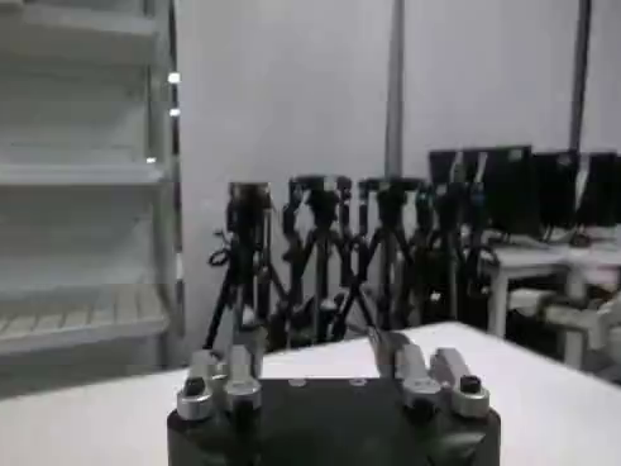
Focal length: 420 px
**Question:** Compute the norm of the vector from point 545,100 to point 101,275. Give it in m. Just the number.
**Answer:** 2.364

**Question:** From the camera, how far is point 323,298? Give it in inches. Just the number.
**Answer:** 54.4

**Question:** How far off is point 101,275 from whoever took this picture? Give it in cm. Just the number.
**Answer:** 126.6

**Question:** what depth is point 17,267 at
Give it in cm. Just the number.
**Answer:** 116.4

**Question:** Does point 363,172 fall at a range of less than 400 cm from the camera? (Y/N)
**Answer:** Y

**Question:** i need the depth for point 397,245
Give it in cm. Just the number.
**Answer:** 148.2

